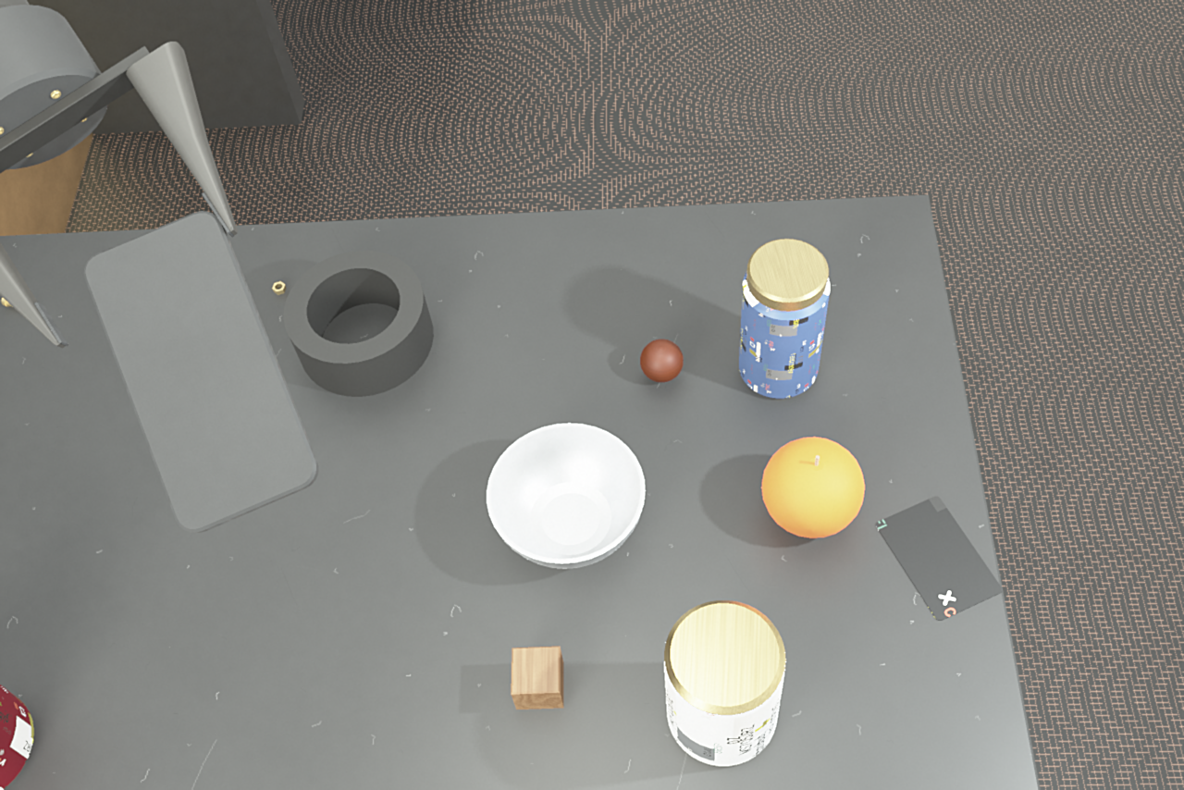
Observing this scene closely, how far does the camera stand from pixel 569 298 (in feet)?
3.513

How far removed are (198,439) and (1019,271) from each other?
1817 millimetres

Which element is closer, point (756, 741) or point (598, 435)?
point (756, 741)

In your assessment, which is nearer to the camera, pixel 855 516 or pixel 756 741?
pixel 756 741

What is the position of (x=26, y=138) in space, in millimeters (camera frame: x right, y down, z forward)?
(-291, -132, 656)

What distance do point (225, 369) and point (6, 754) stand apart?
394 millimetres

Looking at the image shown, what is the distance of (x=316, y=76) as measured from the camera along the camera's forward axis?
2.562m

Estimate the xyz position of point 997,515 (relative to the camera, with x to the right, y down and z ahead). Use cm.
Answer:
(61.5, 18.3, 193.0)

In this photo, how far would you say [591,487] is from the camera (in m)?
0.965

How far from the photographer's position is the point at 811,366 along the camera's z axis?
0.975 metres

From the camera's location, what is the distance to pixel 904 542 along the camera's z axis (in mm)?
927

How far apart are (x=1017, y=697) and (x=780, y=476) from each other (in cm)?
21.6

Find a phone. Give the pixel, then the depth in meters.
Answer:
(200,372), 0.637 meters

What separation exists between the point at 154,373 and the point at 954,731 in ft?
1.837

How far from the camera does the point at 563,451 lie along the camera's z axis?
3.156ft

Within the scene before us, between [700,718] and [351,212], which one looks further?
[351,212]

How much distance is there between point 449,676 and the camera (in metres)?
0.896

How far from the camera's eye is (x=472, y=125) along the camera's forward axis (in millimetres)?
2457
